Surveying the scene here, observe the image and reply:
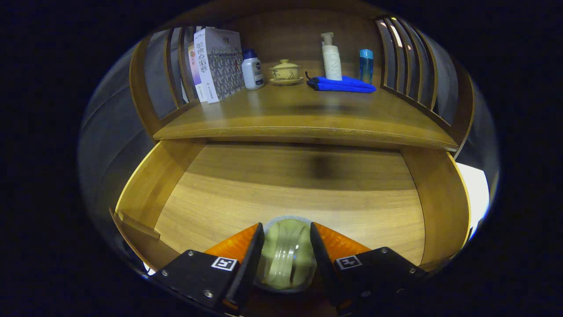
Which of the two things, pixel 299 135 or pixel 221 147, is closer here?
pixel 299 135

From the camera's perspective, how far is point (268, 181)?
23.9 centimetres

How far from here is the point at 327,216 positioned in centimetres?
17.9

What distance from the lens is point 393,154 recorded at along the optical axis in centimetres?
25.8

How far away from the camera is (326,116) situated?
151mm

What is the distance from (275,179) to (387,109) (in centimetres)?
23.0

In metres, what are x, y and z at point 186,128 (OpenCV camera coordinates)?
(-0.151, -0.063, 0.177)

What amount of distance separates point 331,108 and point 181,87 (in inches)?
13.38

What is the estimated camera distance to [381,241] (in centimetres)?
13.4

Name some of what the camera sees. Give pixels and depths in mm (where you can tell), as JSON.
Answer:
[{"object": "open drawer", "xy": [286, 193], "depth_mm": 215}, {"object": "bench", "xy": [290, 115], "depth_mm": 160}, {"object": "books", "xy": [217, 63]}, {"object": "pale green jar", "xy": [287, 253]}, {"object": "blue cloth", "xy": [343, 84], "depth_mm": 234}]

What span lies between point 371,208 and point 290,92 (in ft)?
0.893

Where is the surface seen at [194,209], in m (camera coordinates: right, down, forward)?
(-0.158, 0.090, 0.203)

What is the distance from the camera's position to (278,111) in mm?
174

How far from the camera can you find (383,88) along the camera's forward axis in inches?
11.92

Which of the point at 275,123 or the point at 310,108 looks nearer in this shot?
the point at 275,123

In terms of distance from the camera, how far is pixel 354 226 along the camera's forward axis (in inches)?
6.31

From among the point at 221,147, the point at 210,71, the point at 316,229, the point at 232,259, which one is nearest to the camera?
the point at 232,259

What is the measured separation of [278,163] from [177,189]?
22.8 cm
